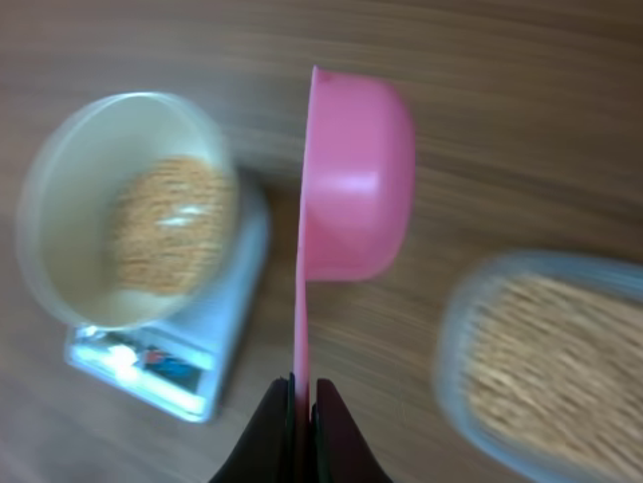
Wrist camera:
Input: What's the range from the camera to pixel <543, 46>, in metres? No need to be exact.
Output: 0.33 metres.
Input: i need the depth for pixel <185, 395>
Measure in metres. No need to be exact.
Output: 0.35 metres.
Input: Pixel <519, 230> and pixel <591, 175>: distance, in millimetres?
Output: 61 millimetres.
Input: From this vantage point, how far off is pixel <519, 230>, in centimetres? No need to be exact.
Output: 32 centimetres.
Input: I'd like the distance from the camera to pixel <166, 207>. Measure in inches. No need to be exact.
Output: 13 inches.
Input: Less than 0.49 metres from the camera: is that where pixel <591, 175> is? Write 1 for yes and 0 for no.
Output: 1
